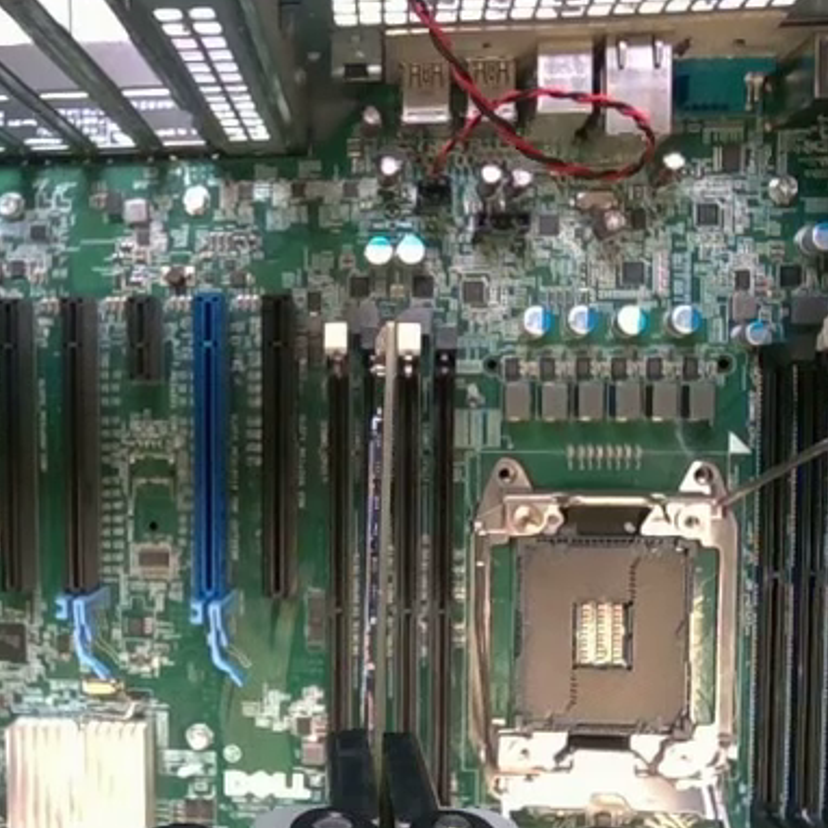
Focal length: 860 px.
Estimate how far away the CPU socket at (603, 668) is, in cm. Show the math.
Physical size ≈ 9.1 cm
Edge pixels: (602, 808), (606, 496)
Size in the image = √((606 - 602)² + (808 - 496)²) = 312 px
Distance from the camera = focal length × physical size / size in the image = 860 × 9.1 / 312 = 25.1 cm
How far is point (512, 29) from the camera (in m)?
0.215
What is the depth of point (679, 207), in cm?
24.7
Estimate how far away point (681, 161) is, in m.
0.235
